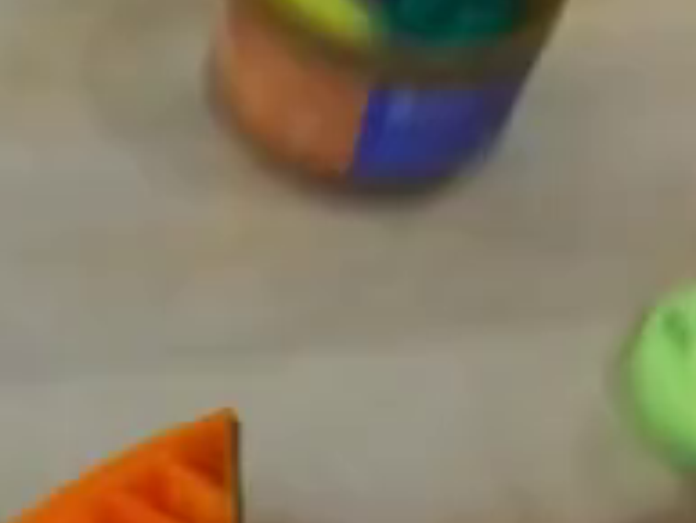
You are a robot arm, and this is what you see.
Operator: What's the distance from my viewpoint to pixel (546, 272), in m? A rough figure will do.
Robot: Approx. 0.56 metres
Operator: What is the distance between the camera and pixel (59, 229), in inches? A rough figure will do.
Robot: Approx. 21 inches
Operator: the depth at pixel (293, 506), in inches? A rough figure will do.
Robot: Approx. 18 inches
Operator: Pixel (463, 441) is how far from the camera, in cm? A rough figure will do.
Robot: Approx. 50 centimetres
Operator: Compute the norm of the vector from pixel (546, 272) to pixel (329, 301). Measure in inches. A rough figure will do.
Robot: Approx. 4 inches
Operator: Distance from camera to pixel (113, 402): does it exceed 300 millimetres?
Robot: Yes
